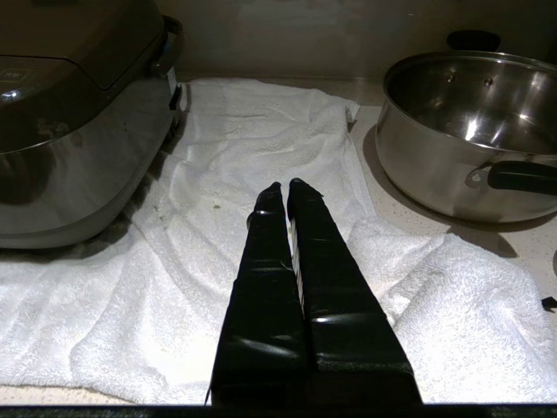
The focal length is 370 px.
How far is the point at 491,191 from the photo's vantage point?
15.57 inches

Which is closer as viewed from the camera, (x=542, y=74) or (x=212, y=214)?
(x=212, y=214)

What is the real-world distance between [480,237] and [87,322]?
1.382ft

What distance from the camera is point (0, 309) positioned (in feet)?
1.093

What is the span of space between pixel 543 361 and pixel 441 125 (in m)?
0.347

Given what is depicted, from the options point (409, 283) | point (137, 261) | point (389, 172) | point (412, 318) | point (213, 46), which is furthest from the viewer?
point (213, 46)

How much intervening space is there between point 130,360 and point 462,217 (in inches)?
14.82

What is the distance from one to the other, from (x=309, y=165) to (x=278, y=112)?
0.401 feet

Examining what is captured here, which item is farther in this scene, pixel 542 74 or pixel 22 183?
pixel 542 74

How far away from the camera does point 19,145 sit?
10.82 inches

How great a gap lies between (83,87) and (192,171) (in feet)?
0.624

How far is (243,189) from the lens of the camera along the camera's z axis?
1.508 feet

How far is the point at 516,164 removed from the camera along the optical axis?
336mm

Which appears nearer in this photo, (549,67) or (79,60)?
(79,60)

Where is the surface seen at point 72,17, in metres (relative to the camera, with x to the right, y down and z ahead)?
(-0.196, -0.182, 0.343)

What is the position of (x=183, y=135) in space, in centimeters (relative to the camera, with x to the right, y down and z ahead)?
(-13.9, -10.6, 53.4)

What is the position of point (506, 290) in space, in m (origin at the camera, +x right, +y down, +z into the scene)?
(0.173, 0.062, 0.291)

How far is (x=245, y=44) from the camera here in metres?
0.629

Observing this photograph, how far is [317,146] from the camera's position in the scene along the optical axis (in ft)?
1.736

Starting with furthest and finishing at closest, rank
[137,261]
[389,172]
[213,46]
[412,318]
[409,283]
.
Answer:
[213,46]
[389,172]
[137,261]
[409,283]
[412,318]

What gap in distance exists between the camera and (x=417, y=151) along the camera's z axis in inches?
16.11

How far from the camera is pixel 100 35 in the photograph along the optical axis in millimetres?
328

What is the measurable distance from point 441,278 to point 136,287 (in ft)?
0.877
